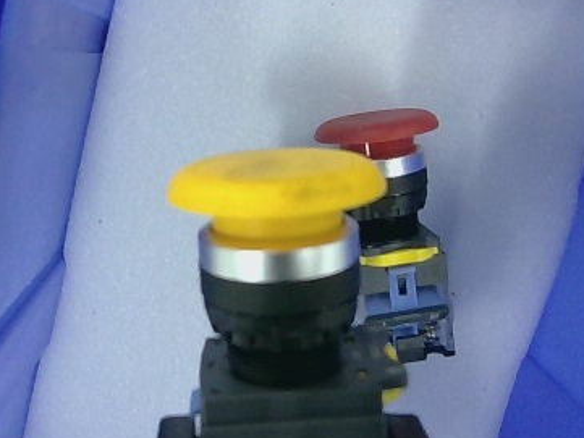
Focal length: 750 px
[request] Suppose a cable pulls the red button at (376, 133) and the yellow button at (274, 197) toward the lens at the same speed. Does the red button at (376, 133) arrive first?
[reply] no
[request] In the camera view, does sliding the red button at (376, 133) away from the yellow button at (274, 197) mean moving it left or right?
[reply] right
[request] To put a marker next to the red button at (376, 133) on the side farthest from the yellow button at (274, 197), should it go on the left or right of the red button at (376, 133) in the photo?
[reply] right
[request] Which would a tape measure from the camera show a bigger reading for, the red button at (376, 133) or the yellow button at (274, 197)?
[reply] the red button
